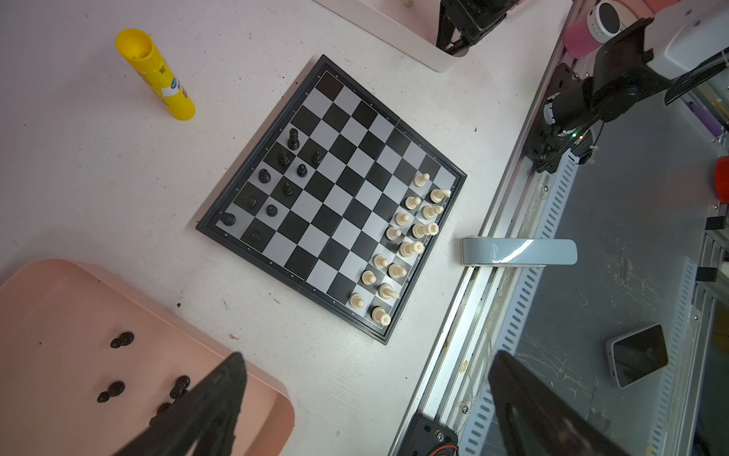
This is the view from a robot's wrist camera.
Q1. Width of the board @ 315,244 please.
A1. 0.248 meters

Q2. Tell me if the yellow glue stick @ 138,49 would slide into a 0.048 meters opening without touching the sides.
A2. Yes

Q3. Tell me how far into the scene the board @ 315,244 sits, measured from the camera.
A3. 0.299 meters

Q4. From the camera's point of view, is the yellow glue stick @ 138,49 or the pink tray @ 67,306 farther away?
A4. The pink tray

